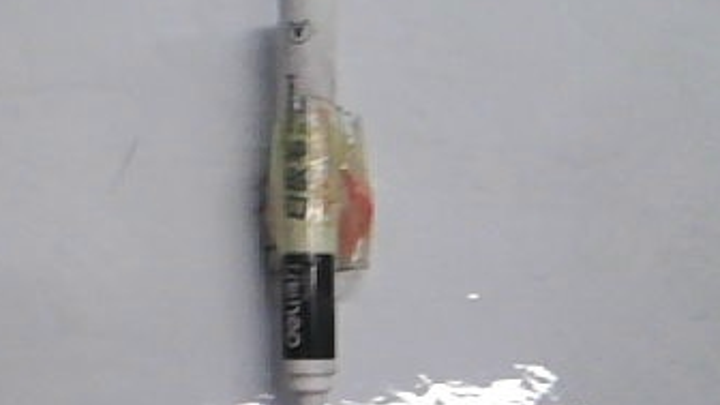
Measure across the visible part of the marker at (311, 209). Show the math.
True span ≈ 1.6 cm
Opposite edges: (275, 210), (337, 209)
Span in pixels = √((337 − 275)² + (210 − 209)²) = 62 px
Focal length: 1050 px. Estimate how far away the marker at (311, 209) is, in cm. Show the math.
Depth = focal length × true span ÷ span in pixels = 1050 × 1.6 ÷ 62 = 27.1 cm
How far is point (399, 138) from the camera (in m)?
0.302
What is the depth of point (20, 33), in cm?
29.6
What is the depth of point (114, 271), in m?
0.293
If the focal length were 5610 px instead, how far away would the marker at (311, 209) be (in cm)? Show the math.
Depth = focal length × true span ÷ span in pixels = 5610 × 1.6 ÷ 62 = 144.8 cm
